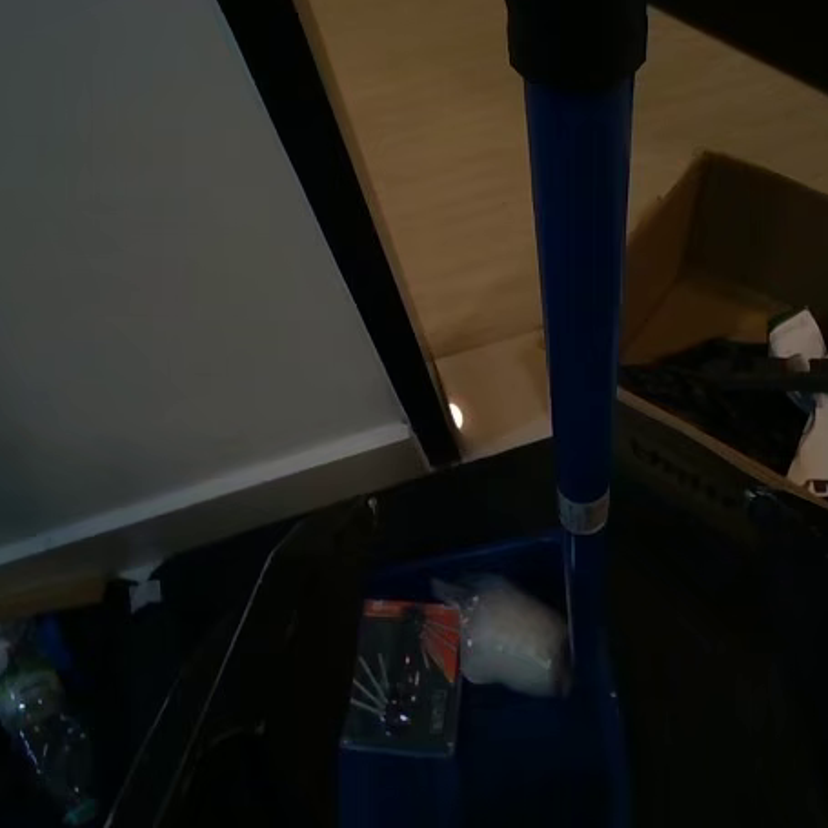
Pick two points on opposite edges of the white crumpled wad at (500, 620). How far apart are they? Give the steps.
Real size ≈ 8.6 cm
Endpoints: (500, 575), (500, 685)
Size in the image = 685 - 575 = 110 px
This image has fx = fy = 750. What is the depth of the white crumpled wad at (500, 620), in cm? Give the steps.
Depth = focal length * real size / size in the image = 750 * 8.6 / 110 = 58.6 cm
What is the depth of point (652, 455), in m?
0.644
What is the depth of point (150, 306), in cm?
48.2
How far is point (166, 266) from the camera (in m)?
0.460
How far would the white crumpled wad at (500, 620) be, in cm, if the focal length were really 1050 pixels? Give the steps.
Depth = focal length * real size / size in the image = 1050 * 8.6 / 110 = 82.1 cm
